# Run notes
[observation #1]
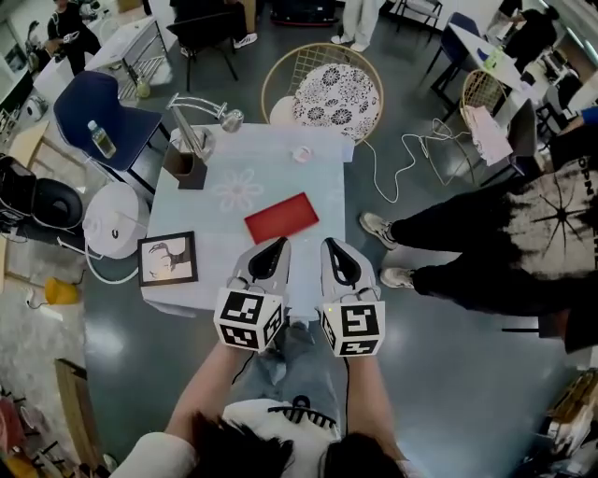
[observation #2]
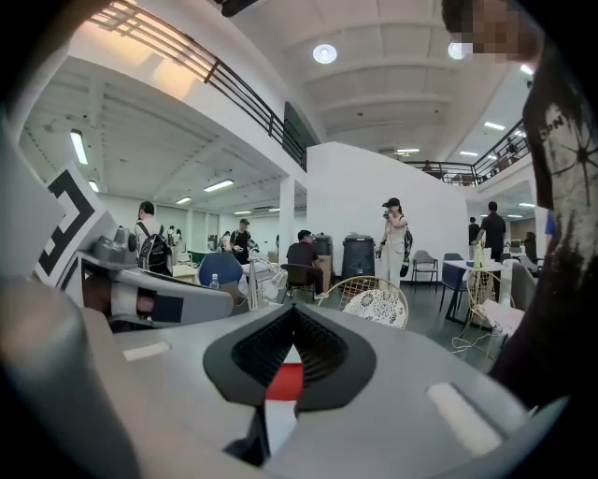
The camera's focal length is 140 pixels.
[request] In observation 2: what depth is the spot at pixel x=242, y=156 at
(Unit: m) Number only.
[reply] 2.47
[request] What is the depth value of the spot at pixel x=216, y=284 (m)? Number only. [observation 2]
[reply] 1.02
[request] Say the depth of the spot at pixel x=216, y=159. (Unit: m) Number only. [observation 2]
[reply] 2.44
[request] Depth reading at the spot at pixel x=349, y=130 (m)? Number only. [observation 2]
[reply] 4.71
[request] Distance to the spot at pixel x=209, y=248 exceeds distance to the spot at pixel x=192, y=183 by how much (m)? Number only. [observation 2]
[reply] 1.38
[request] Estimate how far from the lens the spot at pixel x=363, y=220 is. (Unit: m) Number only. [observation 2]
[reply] 2.78
